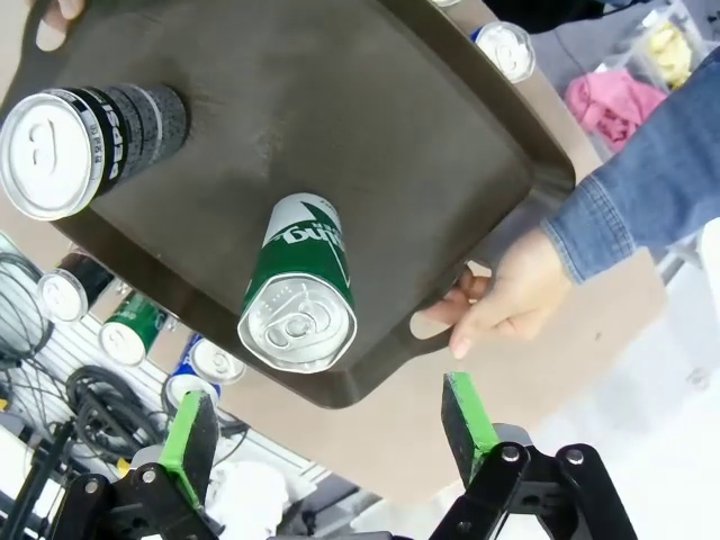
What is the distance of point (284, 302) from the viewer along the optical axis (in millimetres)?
178

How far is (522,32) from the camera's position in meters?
0.26

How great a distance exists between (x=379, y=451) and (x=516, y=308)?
42.9cm

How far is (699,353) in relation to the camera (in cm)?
120.4

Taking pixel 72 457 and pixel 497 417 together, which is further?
pixel 72 457

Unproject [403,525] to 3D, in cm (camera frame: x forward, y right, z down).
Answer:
(167.8, 20.1, 116.4)

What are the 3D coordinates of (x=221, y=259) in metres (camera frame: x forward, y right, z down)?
(0.310, -0.110, -0.016)

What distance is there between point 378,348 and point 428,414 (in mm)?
275

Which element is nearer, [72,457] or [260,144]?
[260,144]

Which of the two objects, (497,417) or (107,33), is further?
(497,417)

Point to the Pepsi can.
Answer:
(86, 140)

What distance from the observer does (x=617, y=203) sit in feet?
0.77

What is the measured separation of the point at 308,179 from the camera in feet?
0.94

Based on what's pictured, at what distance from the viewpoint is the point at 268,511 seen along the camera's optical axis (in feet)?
2.33

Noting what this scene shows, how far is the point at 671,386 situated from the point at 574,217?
1.54 metres

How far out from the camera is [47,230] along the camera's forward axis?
410 millimetres

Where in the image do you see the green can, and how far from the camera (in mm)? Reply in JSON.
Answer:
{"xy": [297, 299], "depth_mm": 178}

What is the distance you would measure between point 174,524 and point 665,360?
6.037 ft

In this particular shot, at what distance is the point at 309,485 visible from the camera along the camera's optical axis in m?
0.83
